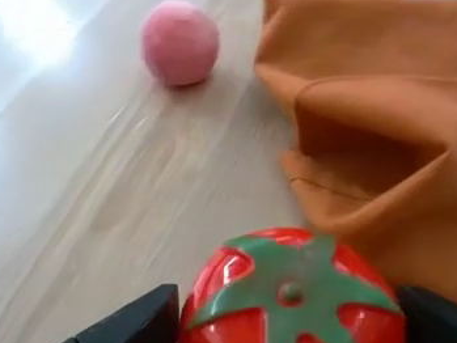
Left or right of the gripper: the pink ball? Reply in plain English.
From the hand's current position, the pink ball is to the left.
How far should you strafe to line up with the red toy tomato? Reply in plain English.
Taken left-right from the claw, the red toy tomato is located 3 mm left.
Going by the picture from the wrist, should the gripper shift up or shift down to point at the pink ball? Reply in plain English.
Going by the hand-eye camera, the hand must shift toward the pink ball up.
